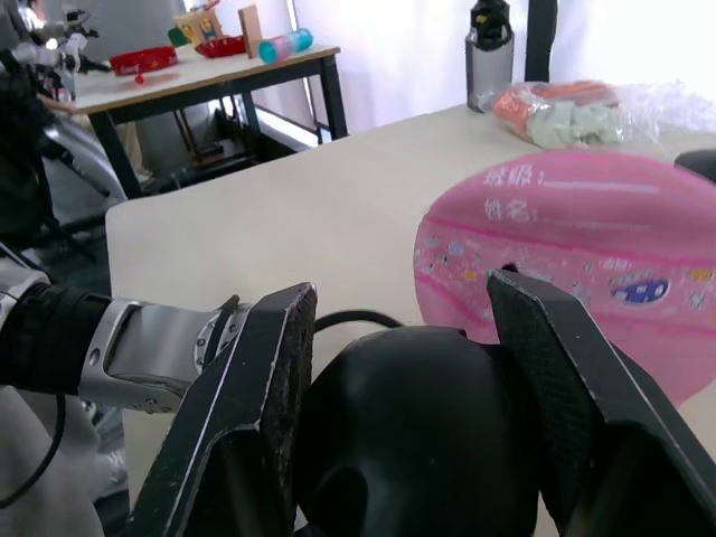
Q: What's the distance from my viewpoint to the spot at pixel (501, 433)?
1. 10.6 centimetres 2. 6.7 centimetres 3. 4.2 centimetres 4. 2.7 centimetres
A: 2
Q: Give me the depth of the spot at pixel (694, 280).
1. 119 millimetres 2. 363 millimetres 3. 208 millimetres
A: 3
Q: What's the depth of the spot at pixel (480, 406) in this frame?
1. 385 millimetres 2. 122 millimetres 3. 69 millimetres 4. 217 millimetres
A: 3
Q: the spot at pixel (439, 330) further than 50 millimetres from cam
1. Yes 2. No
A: 1
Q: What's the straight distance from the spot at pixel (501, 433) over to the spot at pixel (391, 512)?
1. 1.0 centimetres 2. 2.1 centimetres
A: 2
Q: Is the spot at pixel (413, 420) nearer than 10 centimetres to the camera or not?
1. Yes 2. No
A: 1
